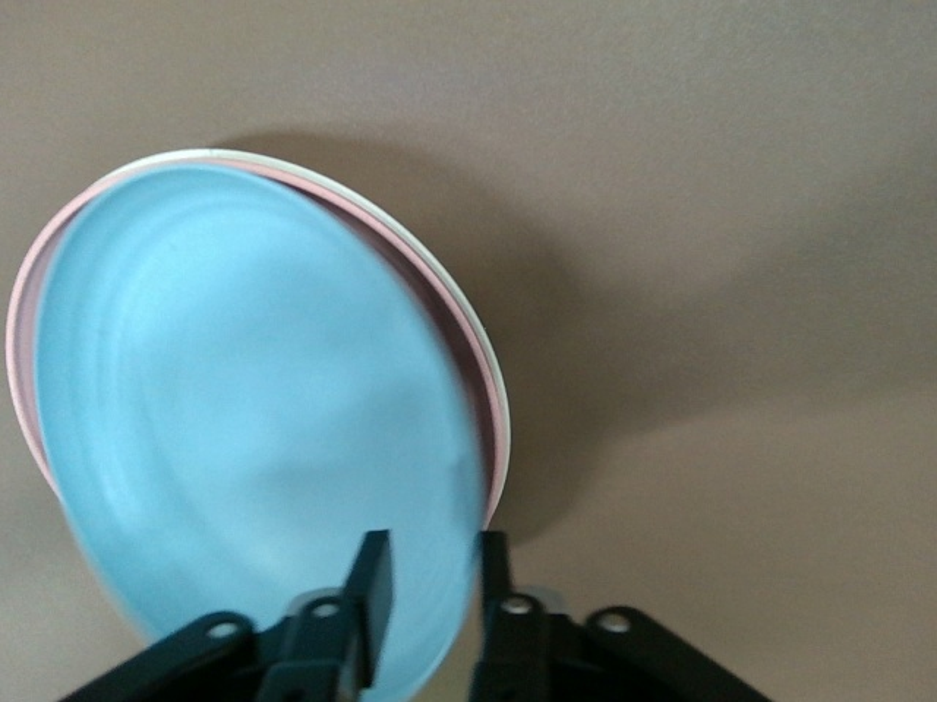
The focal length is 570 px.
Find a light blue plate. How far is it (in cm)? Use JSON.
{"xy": [255, 405], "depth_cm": 22.1}
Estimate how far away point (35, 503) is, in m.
0.286
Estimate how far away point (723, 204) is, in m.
0.183
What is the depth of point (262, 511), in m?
0.233
